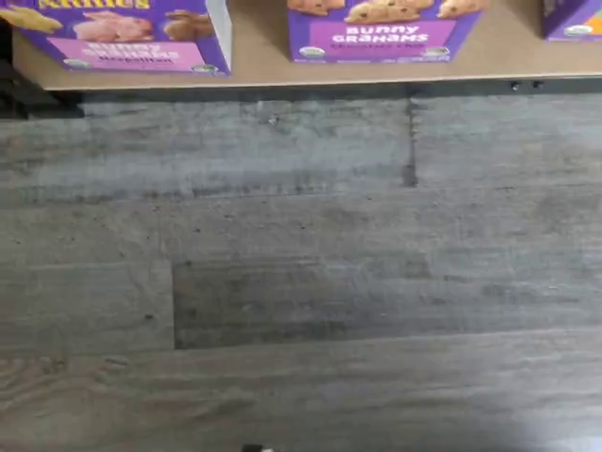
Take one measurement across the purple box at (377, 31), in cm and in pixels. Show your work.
Real size ≈ 13.4 cm
Opposite edges: (290, 31), (469, 31)
Apparent size = 469 − 290 = 179 px
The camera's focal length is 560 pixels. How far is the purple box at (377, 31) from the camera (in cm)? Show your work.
Depth = focal length × real size ÷ apparent size = 560 × 13.4 ÷ 179 = 41.9 cm
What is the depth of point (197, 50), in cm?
42.1
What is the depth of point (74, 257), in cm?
54.6
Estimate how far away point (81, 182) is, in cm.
55.2
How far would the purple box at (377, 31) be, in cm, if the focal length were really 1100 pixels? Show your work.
Depth = focal length × real size ÷ apparent size = 1100 × 13.4 ÷ 179 = 82.3 cm
